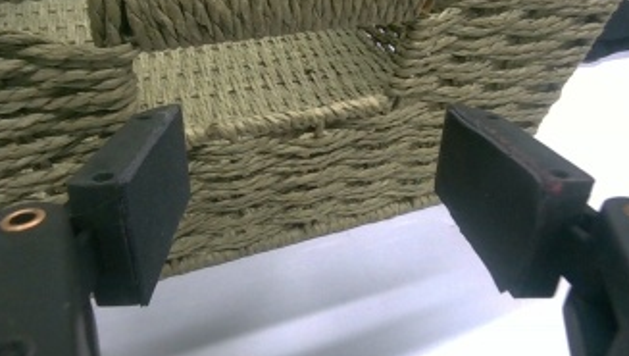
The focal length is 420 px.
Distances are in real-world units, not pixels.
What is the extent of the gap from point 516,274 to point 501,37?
0.095 m

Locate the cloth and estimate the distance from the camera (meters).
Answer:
[626, 29], 0.347 meters

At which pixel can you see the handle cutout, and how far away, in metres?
(258, 76), 0.260 metres

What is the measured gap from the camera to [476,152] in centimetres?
9.6

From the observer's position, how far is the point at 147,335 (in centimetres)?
15.0

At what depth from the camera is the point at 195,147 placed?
13.0 centimetres

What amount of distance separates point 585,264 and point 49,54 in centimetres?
11.5

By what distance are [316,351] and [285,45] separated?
0.680 ft

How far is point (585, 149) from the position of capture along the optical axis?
0.257 meters

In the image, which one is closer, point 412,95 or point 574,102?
point 412,95

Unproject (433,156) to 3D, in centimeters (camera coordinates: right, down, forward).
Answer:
(5.1, -0.9, 18.2)

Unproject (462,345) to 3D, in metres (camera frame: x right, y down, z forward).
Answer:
(0.057, 0.064, 0.165)

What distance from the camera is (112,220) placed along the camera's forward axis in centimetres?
7.2

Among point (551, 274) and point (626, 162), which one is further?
point (626, 162)

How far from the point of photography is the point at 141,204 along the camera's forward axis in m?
0.078

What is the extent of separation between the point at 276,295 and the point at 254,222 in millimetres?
30

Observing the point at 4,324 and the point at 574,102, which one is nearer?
the point at 4,324

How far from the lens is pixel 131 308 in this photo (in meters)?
0.157

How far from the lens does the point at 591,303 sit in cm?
7.2
